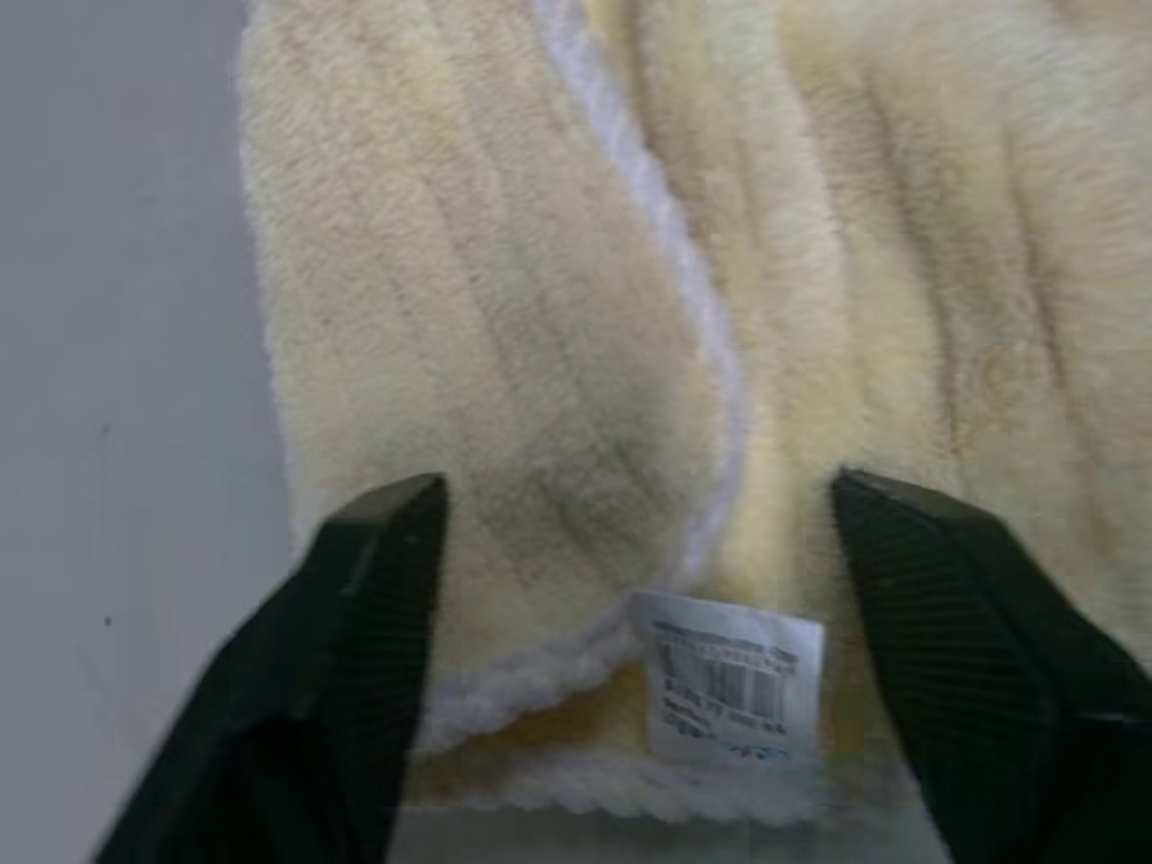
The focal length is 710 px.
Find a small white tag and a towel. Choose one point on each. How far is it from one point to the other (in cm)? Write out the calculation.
Small white tag: at (733, 670), depth ≈ 9.2 cm
Towel: at (625, 265), depth ≈ 9.9 cm
Difference across the image ≈ 5.6 cm
Depth difference = 9.9 - 9.2 = 0.7 cm
Total distance = √(difference across the image² + depth difference²) = √(5.6² + 0.7²) = 5.6 cm
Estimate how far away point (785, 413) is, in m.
0.10
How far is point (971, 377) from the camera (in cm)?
9.4
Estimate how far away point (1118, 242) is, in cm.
8.5
